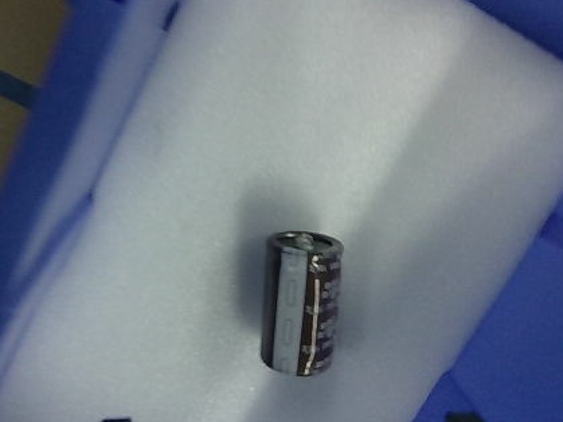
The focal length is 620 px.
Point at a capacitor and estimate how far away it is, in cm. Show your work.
Position in the image: (304, 261)
Opposite edges: (297, 375), (305, 232)
Size in pixels = sqrt((305 - 297)^2 + (375 - 232)^2) = 143 px
Physical size ≈ 6.0 cm
Depth = focal length * physical size / size in pixels = 620 * 6.0 / 143 = 26.0 cm
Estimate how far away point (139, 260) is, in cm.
26.8
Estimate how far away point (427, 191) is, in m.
0.267
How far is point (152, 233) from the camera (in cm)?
26.6
